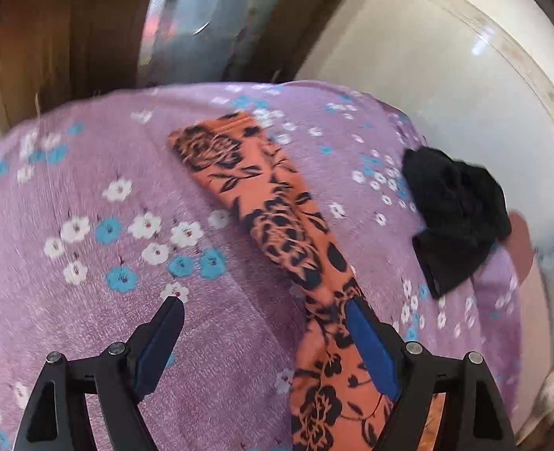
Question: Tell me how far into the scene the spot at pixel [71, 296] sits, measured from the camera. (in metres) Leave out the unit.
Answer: 0.123

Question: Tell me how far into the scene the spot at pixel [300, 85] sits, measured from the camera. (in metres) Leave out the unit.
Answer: 0.451

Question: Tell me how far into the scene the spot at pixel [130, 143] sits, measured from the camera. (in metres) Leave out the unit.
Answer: 0.209

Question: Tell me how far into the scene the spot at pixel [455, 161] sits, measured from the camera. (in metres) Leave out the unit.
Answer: 0.444

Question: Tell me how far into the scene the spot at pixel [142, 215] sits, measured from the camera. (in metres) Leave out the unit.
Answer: 0.181

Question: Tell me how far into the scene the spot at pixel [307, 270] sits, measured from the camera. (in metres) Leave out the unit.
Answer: 0.171

